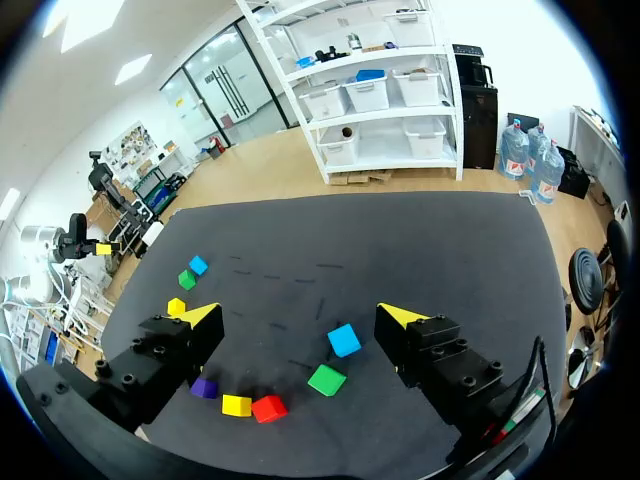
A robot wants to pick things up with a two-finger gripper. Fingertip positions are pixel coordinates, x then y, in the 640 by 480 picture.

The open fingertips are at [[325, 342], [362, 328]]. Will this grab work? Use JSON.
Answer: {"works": true}

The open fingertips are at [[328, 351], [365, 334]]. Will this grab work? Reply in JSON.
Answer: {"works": true}

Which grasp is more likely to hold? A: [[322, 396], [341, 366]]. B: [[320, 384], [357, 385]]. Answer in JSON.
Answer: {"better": "A", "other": "finger_hits_object"}

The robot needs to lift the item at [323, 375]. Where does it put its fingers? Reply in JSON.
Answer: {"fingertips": [[313, 370], [349, 391]]}

